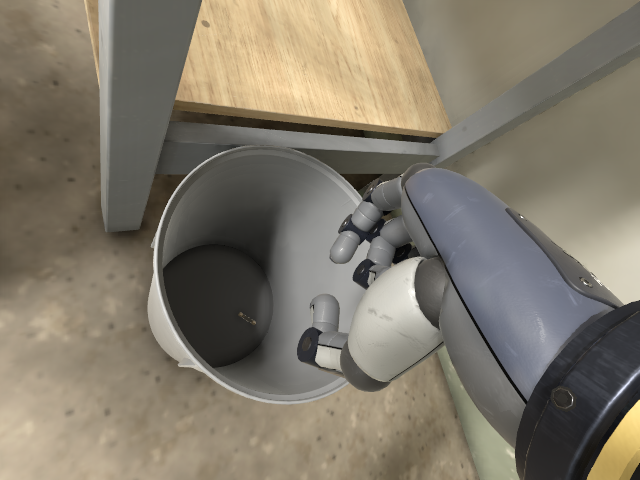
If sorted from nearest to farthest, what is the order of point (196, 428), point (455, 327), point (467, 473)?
point (455, 327) < point (196, 428) < point (467, 473)

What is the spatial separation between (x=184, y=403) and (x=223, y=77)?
1.388 ft

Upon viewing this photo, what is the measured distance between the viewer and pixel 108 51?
0.194m

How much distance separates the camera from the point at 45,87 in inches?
18.72

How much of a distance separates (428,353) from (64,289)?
18.94 inches

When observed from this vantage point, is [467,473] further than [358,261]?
Yes

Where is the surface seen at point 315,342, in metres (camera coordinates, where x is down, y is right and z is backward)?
(0.047, -0.002, -0.148)

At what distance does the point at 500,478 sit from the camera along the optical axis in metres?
0.656

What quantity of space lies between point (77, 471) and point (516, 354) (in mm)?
505

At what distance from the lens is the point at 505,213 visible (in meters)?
0.100

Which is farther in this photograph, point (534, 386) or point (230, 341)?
point (230, 341)

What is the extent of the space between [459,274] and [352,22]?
563 mm

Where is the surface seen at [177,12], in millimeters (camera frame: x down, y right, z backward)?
(-127, -80, -181)

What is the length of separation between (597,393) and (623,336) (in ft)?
0.036

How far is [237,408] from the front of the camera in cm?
48.3

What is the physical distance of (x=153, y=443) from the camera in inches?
16.41

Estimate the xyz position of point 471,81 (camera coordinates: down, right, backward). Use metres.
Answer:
(-0.304, 0.290, -0.618)

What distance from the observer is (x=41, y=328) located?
39.3 centimetres

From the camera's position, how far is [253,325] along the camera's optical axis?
53.0cm

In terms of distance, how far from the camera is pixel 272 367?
401 mm

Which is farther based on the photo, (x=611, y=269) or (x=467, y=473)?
(x=467, y=473)

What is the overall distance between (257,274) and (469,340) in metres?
0.506

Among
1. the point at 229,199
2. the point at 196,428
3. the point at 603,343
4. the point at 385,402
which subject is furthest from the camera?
the point at 385,402
